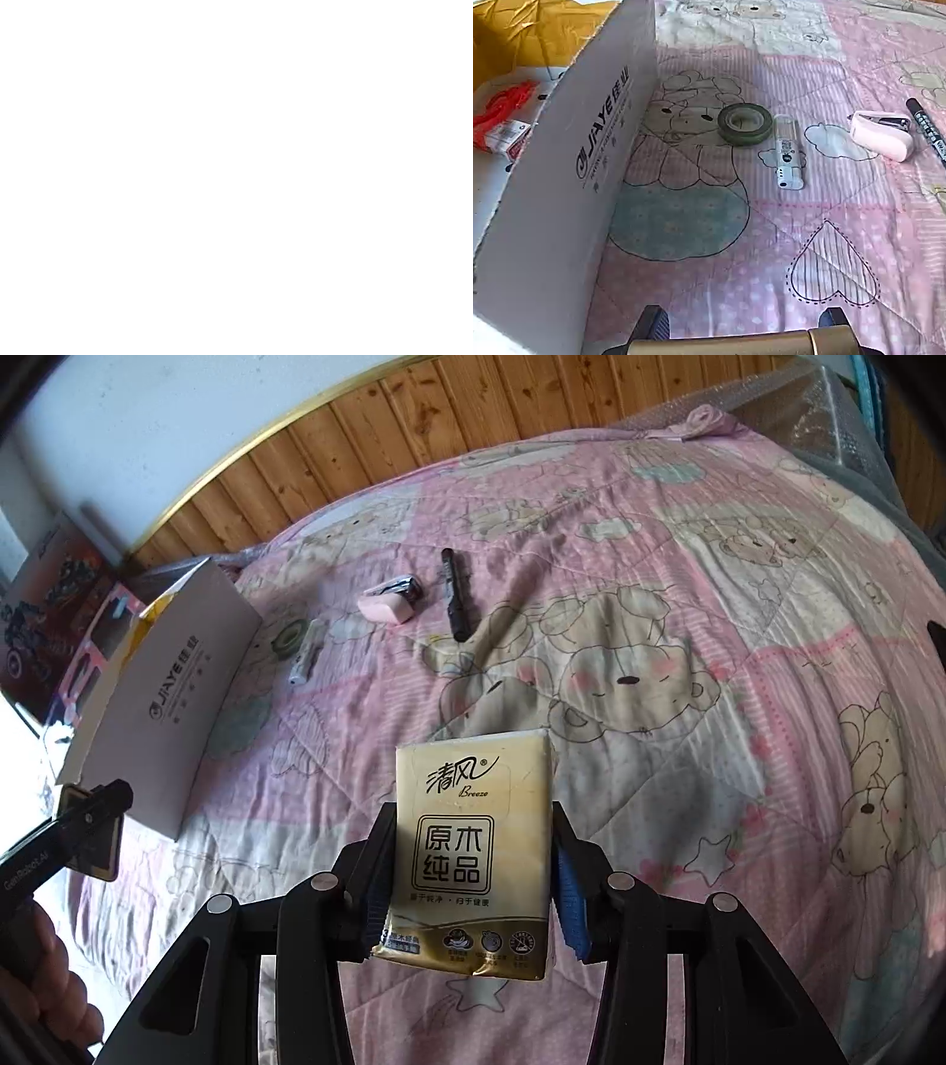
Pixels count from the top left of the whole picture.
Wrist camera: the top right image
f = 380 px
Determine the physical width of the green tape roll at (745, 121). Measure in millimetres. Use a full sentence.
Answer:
To grasp the green tape roll at (745, 121), the gripper must open about 49 millimetres.
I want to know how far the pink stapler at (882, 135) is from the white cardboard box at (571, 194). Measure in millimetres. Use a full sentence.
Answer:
Between the pink stapler at (882, 135) and the white cardboard box at (571, 194), the distance is 252 millimetres.
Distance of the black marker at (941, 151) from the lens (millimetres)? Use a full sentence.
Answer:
From the look of it, the black marker at (941, 151) is 317 millimetres from the camera.
